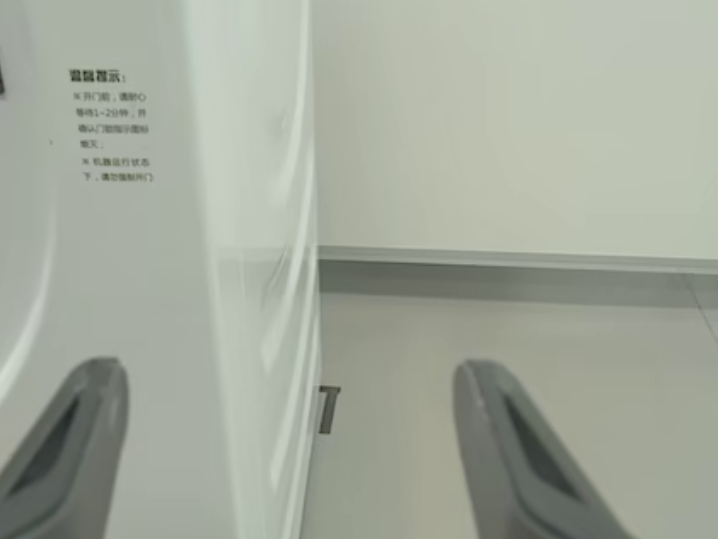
Pixel 144,2 vs pixel 86,331: is the first one nearer the camera? (Y/N)
Y

Pixel 490,50 vs pixel 74,442: is the first one nearer the camera? (Y/N)
N

Pixel 115,144 vs pixel 454,275: is the first one nearer the camera? (Y/N)
Y

How far back from the lens is pixel 179,249? (Unit: centimetres) No need to be exact. Spell it out.
thirty-three centimetres

